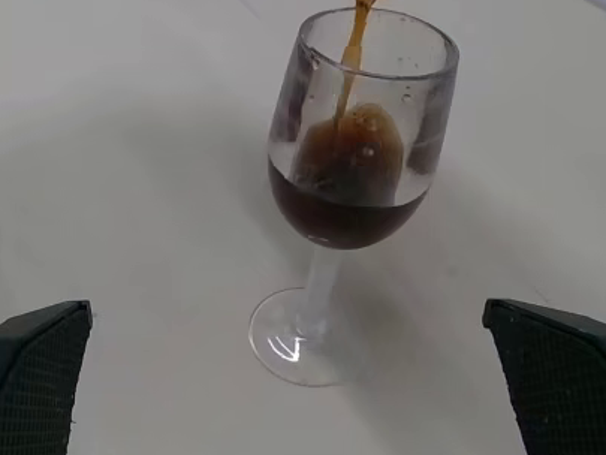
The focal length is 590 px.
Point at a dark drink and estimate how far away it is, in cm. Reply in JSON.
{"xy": [337, 225], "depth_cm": 23.0}
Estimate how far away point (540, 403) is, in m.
0.087
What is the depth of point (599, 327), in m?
0.081
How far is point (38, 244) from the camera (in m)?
0.375
